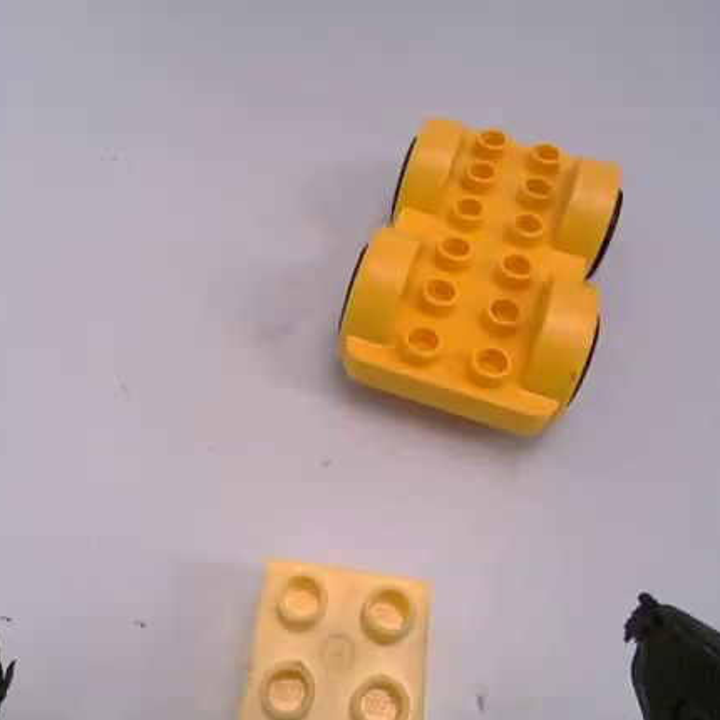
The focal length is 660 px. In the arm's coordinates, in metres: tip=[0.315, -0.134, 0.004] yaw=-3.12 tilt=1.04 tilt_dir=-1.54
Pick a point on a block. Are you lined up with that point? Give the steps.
Block: pixel (332, 712)
Going straight down, the gripper lands at: (321, 676)
Offset right in the picture ≈ 0.002 m
Offset up in the picture ≈ -0.005 m
Picture right, in the arm's axes = (cos(yaw), sin(yaw)) = (cos(-3.12), sin(-3.12)) = (-1.000, -0.022)
Picture up, in the arm's axes = (-sin(yaw), cos(yaw)) = (0.022, -1.000)
Move = offset right × picture right + offset up × picture up = 0.002 × (-1.000, -0.022) + (-0.005) × (0.022, -1.000) = (-0.002, 0.005) m
Goal = tip + move = (0.315, -0.134) + (-0.002, 0.005) = (0.313, -0.129) m
Length of the move = √((-0.002)² + 0.005²) = 0.005 m
Lined up (within 0.02 m)? 0.005 < 0.02, so yes
